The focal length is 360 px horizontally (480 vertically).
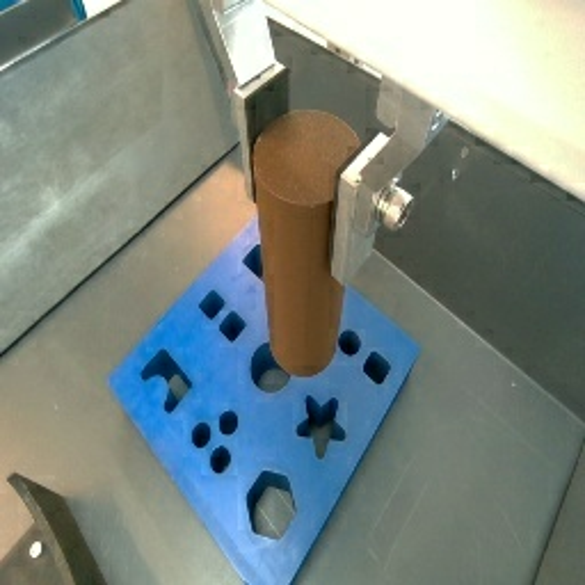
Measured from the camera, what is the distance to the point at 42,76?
0.399 metres

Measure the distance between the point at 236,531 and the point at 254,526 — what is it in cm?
5.0

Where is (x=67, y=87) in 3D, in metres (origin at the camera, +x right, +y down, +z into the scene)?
(-0.262, -0.184, 0.423)

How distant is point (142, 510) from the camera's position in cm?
35.5

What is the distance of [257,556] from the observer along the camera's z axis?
0.950 feet

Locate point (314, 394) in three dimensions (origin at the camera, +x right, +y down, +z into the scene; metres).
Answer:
(0.028, 0.074, 0.347)

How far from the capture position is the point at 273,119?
137mm

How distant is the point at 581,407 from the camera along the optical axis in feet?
1.209

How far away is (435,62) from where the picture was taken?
7.3 centimetres

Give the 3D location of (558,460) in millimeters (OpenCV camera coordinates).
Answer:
(278, 129, 360)

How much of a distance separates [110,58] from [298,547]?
477 millimetres

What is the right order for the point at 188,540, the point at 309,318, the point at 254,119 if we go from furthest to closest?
the point at 188,540 > the point at 309,318 > the point at 254,119

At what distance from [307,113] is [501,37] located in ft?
0.264

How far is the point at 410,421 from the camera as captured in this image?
0.383m

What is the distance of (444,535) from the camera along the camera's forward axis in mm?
337

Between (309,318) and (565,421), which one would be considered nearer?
(309,318)

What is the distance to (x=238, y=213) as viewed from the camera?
1.690 ft

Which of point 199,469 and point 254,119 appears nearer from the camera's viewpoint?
point 254,119

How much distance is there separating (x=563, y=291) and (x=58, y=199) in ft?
1.825

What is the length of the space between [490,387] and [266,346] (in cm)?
25.3

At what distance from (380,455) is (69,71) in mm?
484

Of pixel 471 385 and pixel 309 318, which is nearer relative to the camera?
pixel 309 318

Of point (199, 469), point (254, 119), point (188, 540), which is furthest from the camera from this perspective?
point (188, 540)
